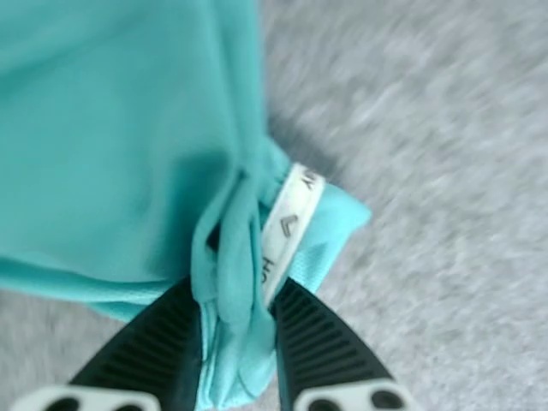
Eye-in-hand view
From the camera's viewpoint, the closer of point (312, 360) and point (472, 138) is point (312, 360).
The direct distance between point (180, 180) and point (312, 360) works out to 6.5 centimetres.
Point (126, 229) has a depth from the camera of 12.2 centimetres.
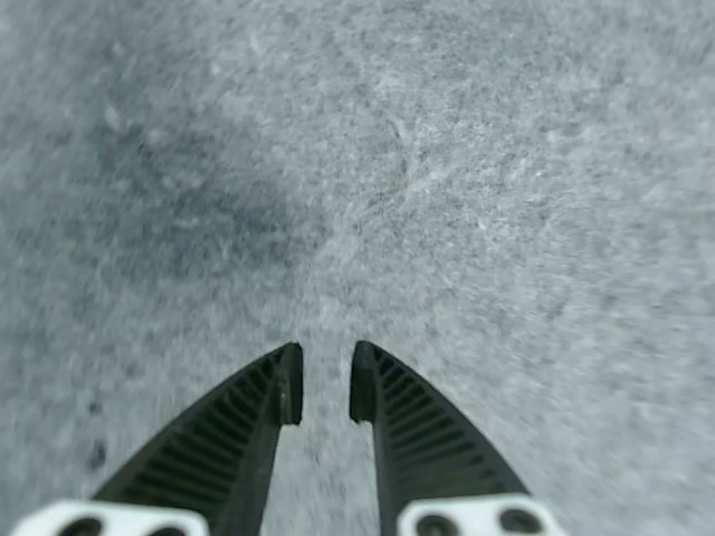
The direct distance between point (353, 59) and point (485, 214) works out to 7.0 centimetres.
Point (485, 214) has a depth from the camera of 17.4 centimetres.
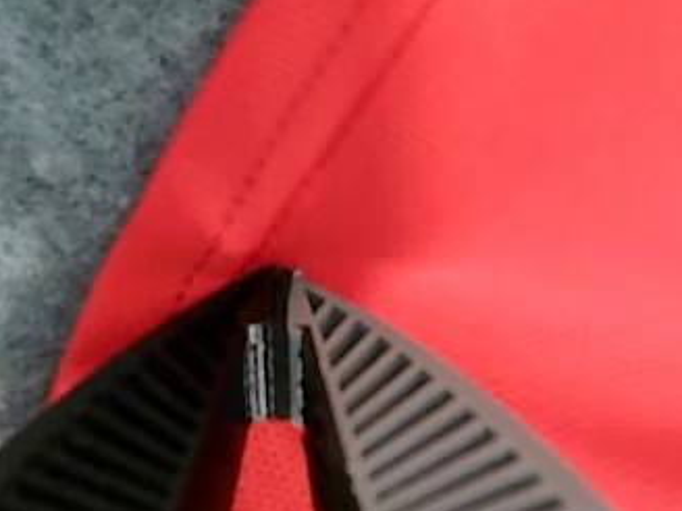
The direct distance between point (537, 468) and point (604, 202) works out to 4.5 centimetres.
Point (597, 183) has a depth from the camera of 11.8 centimetres.
